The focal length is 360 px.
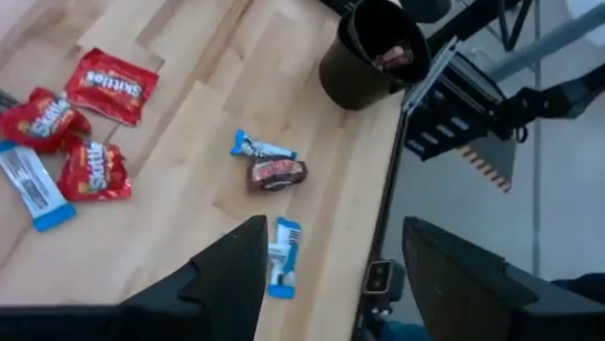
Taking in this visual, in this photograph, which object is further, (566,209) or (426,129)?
(566,209)

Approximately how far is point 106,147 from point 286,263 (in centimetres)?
23.5

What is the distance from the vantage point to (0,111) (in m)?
0.341

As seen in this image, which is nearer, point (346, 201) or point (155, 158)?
point (155, 158)

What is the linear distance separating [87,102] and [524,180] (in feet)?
8.593

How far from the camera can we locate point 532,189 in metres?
2.378

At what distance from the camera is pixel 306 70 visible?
0.566 metres

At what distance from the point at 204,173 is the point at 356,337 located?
0.928 feet

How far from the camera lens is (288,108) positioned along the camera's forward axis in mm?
523

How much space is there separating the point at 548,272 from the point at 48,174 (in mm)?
2595

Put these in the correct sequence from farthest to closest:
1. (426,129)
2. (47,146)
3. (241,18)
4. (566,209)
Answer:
(566,209) > (426,129) > (241,18) > (47,146)

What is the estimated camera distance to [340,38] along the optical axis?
0.501 meters

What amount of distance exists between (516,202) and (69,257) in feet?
8.094

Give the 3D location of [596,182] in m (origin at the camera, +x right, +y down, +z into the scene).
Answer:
(2.344, 0.097, 2.824)

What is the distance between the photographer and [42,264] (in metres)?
0.329

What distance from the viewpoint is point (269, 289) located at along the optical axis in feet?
1.381

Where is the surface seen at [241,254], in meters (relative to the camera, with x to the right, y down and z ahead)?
(-0.013, 0.018, 0.078)

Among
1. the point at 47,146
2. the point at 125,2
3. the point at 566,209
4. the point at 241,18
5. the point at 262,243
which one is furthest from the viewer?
the point at 566,209

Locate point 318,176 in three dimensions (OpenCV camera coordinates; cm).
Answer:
(2.2, 0.8, 51.1)

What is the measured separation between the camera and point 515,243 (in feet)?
6.869

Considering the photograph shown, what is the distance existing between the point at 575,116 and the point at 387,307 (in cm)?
53.3

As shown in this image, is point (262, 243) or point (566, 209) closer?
point (262, 243)

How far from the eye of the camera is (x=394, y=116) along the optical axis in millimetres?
632
